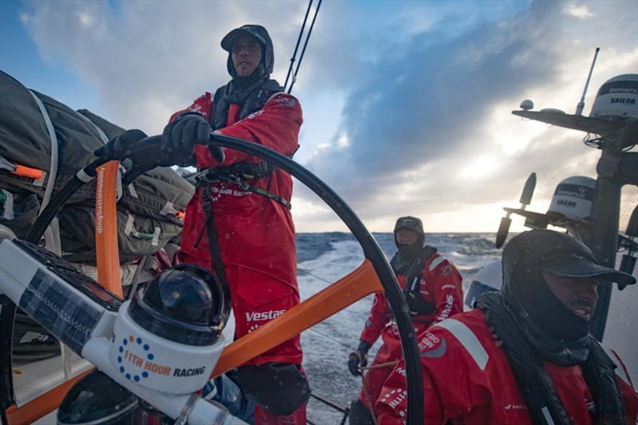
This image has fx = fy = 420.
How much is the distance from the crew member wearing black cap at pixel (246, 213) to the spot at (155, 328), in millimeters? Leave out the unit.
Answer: 967
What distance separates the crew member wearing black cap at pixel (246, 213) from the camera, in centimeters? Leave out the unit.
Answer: 184.9
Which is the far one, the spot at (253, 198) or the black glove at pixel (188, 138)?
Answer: spot at (253, 198)
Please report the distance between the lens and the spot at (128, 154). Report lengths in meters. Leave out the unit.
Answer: 1.234
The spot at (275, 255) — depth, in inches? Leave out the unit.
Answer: 72.0
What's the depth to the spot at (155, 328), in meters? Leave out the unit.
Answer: 0.916
